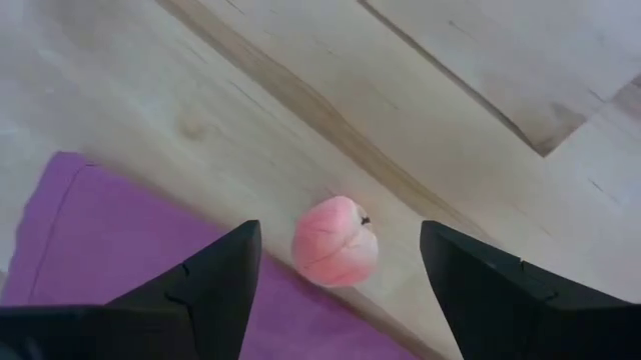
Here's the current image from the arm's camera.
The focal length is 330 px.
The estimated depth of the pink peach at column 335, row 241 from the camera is 11.6 cm.
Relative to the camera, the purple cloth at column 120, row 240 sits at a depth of 15.1 cm.
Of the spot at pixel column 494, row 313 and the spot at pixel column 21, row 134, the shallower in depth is the spot at pixel column 494, row 313.
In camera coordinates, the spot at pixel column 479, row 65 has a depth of 10.6 cm.
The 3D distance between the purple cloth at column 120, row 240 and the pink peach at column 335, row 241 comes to 10.5 cm.
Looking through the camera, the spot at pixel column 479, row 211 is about 12.0 cm away.
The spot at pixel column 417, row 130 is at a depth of 11.6 cm.
